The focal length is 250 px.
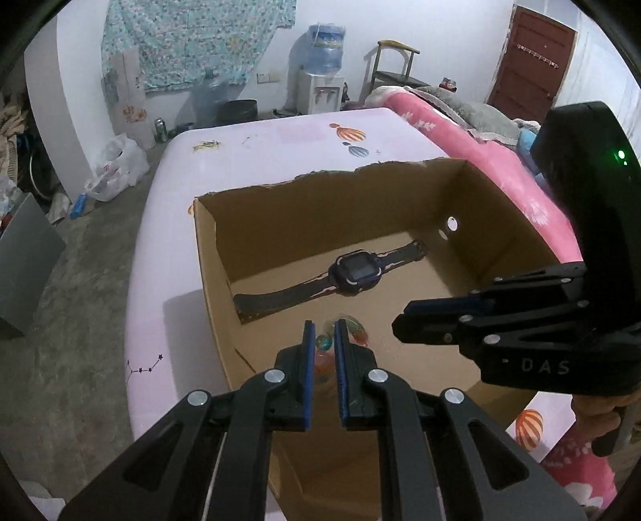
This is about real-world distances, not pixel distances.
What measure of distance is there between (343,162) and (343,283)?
0.26 metres

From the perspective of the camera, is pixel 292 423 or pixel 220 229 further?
pixel 220 229

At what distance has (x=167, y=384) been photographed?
182 mm

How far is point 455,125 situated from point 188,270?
0.69m

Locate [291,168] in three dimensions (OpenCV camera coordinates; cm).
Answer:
(-4.8, -16.7, 37.9)

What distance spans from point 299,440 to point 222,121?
156.3 cm

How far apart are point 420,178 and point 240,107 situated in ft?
4.73

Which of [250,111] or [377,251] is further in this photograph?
[250,111]

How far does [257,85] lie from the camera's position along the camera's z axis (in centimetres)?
135.6

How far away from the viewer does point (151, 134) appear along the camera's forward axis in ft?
3.88

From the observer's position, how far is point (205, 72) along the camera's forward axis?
1.10m

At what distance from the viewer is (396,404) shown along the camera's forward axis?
0.07 m

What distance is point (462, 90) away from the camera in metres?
1.72

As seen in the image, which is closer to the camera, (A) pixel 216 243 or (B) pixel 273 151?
(A) pixel 216 243

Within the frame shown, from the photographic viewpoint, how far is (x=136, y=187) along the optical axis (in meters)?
1.02

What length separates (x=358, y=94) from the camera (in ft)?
5.32

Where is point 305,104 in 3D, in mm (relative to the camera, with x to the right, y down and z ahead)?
(-102, -1179, 1466)

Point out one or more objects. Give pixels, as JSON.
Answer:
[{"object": "colourful bead bracelet", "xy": [324, 343]}]
